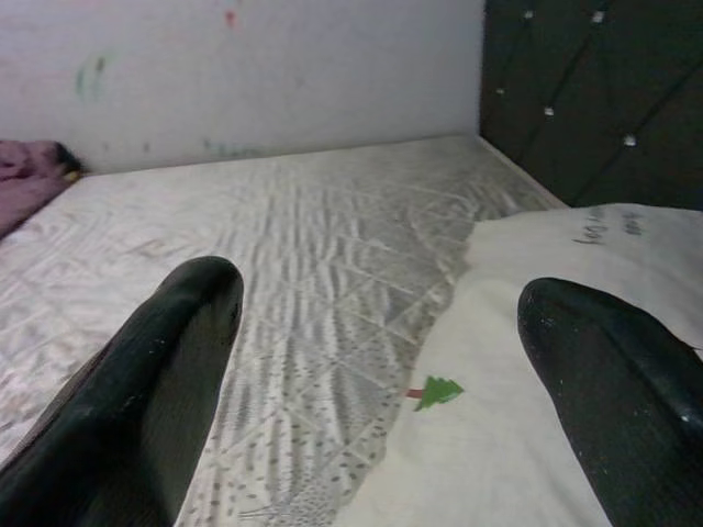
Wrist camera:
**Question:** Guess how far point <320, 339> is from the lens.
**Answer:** ~64.8 cm

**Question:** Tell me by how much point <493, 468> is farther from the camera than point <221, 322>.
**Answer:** ~22.8 cm

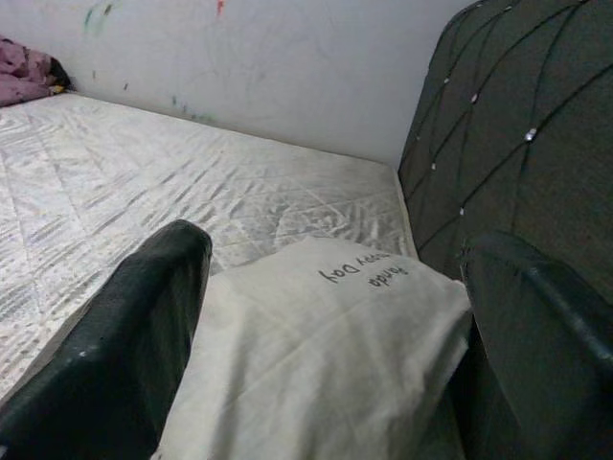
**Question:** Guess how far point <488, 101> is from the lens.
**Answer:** ~65.8 cm

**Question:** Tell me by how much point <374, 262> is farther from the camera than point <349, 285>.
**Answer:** ~7.1 cm

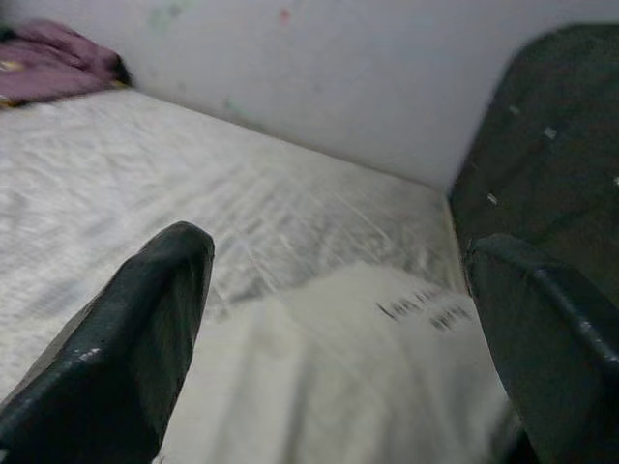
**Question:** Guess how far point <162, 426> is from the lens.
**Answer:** ~7.6 cm

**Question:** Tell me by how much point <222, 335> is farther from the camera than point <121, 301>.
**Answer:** ~34.3 cm

